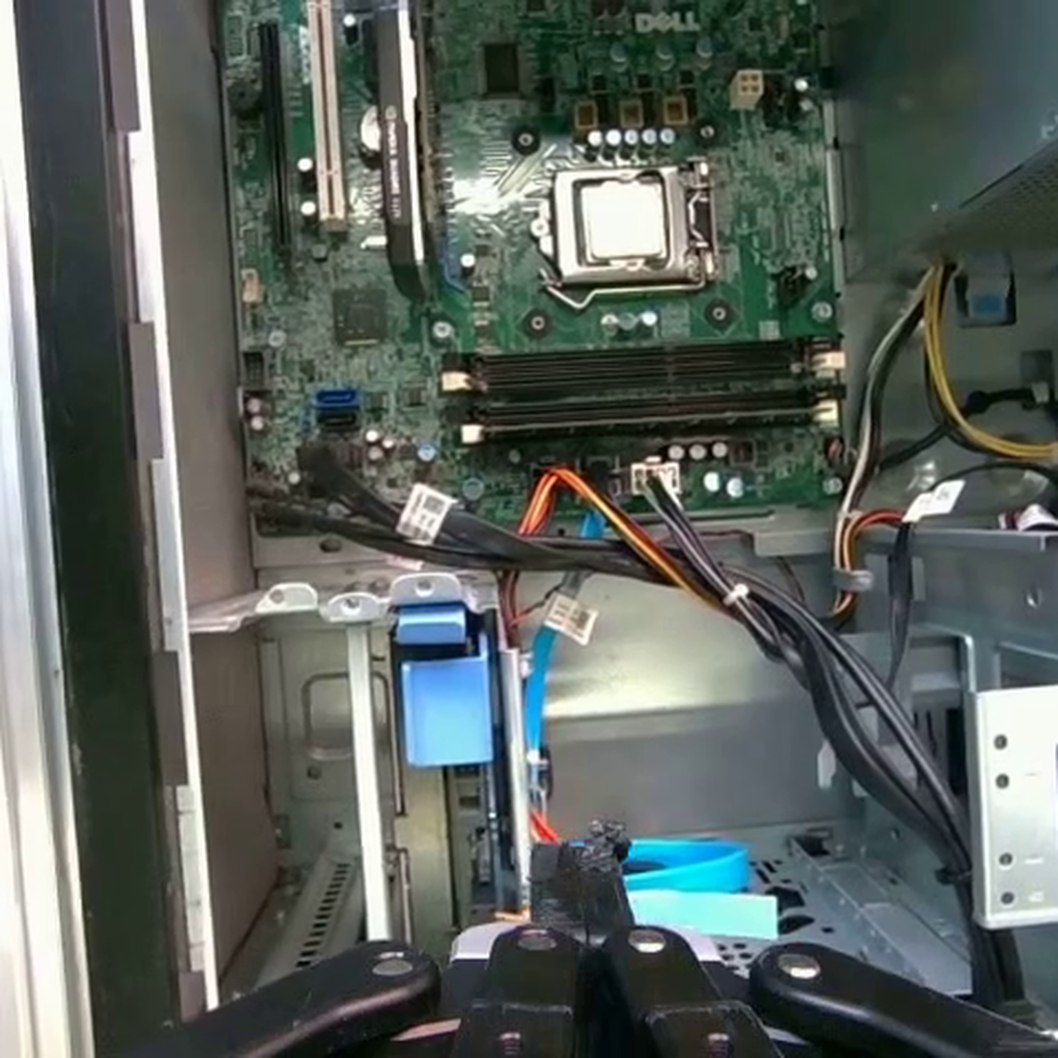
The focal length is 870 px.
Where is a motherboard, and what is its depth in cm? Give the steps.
Location: (534, 221)
Endpoints: (236, 263), (831, 247)
Span in the image = sqrt((831 - 236)**2 + (263 - 247)**2) = 595 px
True span ~ 24.5 cm
Distance from the camera = focal length * true span / span in the image = 870 * 24.5 / 595 = 35.8 cm
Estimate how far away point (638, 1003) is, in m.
0.097
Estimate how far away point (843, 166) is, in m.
0.369
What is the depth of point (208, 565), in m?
0.290
